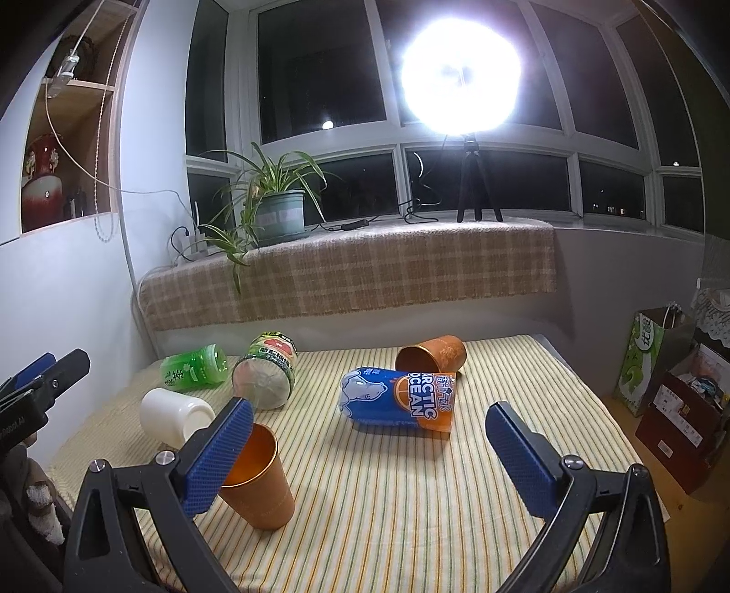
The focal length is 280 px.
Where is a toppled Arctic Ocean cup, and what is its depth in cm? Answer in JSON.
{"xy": [397, 401], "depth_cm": 27.5}
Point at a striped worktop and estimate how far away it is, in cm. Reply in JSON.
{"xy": [388, 501], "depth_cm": 21.1}
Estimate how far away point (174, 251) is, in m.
0.68
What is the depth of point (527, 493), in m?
0.07
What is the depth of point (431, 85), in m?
0.46
